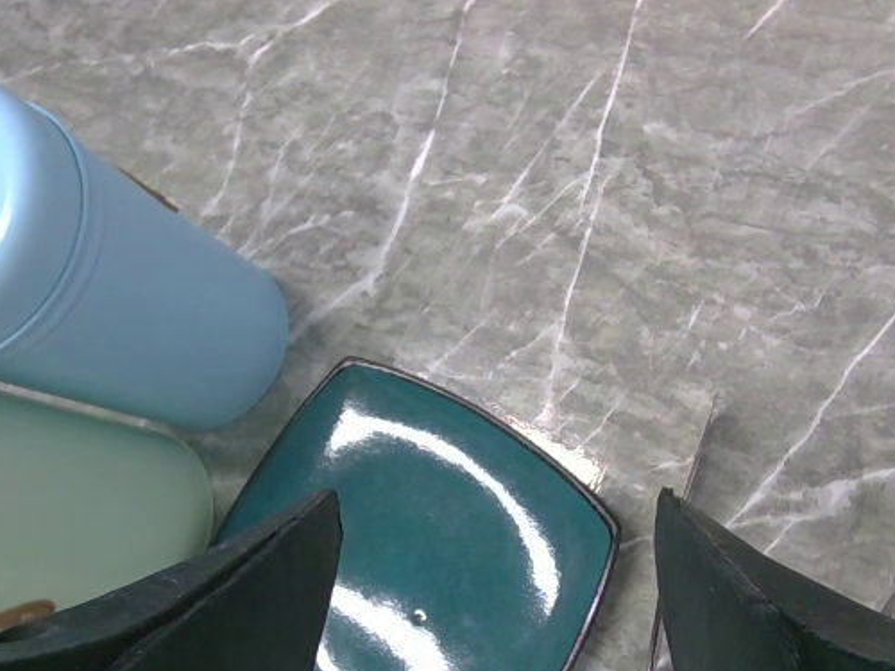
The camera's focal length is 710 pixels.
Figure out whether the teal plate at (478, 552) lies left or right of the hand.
Relative to my fingers, the teal plate is on my left.

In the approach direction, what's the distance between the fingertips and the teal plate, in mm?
The forward offset of the teal plate from the gripper's fingertips along the tool axis is 83 millimeters.

